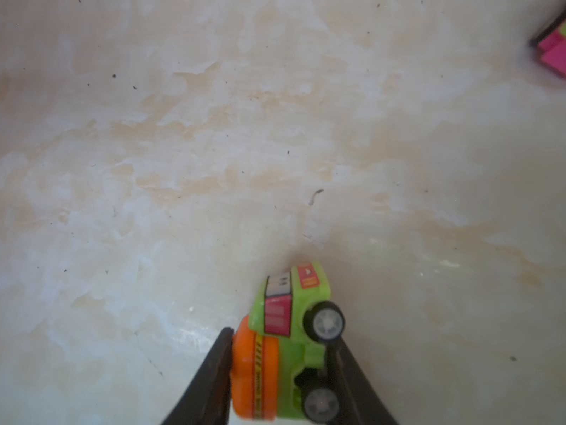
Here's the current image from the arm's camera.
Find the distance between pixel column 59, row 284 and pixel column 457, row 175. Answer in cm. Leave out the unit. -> 21.1
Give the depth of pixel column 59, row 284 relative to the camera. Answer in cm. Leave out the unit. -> 13.2
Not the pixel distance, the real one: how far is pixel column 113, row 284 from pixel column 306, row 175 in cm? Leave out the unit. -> 11.7
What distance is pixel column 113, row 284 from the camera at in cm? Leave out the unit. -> 12.7
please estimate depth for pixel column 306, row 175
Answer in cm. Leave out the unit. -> 11.5
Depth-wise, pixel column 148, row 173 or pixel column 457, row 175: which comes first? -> pixel column 457, row 175
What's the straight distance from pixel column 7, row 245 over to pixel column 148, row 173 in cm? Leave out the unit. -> 10.0
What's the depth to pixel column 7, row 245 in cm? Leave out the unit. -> 13.9
